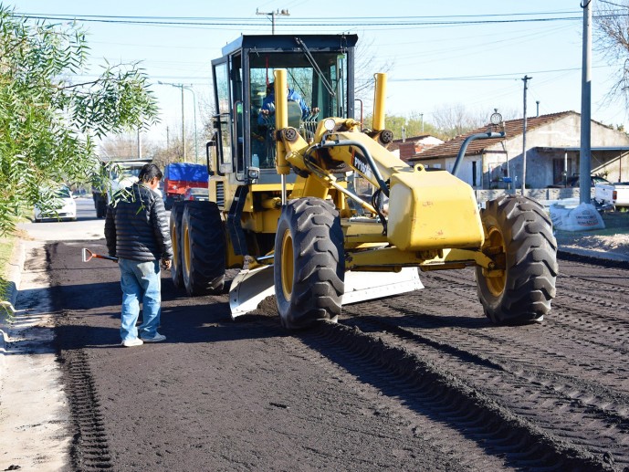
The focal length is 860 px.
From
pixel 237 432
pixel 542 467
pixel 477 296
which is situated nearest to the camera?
pixel 542 467

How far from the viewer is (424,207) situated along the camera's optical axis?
7.88 meters

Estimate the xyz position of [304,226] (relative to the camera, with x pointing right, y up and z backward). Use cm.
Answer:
(-10, 9, -863)

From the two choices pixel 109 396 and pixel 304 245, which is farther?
pixel 304 245

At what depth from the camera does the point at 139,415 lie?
21.0 feet

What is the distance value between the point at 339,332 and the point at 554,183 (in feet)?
175

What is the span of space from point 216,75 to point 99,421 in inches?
288

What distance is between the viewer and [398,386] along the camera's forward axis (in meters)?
6.83

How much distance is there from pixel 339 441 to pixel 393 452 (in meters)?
0.41

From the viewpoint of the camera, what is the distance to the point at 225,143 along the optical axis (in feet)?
40.9

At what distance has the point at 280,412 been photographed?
6.25 metres

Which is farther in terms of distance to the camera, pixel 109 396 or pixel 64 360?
pixel 64 360

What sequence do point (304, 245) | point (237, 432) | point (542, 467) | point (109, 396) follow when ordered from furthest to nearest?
point (304, 245), point (109, 396), point (237, 432), point (542, 467)

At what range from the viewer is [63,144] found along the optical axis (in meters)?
5.28

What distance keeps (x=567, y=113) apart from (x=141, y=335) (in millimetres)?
55111

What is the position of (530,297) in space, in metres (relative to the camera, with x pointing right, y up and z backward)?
(2.20, -0.62, -8.76)

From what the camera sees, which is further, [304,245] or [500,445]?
[304,245]

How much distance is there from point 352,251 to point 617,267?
686cm

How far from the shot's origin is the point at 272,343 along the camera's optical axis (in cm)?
868

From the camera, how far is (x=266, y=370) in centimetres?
757

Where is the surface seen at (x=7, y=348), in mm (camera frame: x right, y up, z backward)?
(-3322, -1216, -9330)

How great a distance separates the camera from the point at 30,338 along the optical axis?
9.88 m

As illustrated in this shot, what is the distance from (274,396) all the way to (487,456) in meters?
2.07
